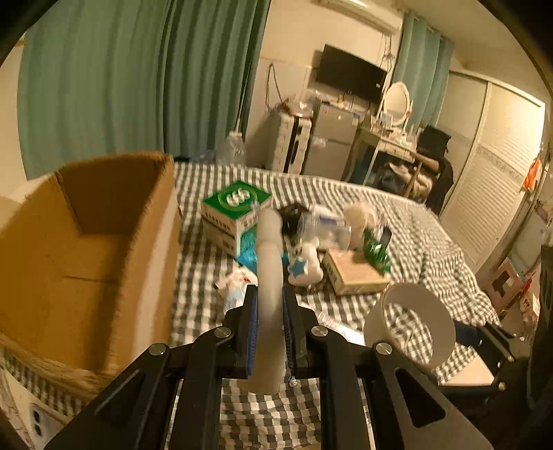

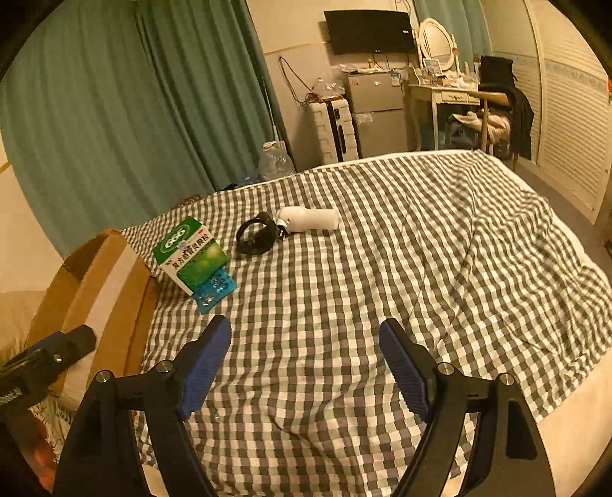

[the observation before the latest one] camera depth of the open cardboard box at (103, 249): 280 mm.
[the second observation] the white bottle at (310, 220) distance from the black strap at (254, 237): 100 mm.
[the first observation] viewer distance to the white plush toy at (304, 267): 285 mm.
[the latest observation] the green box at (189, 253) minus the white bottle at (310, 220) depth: -52 mm.
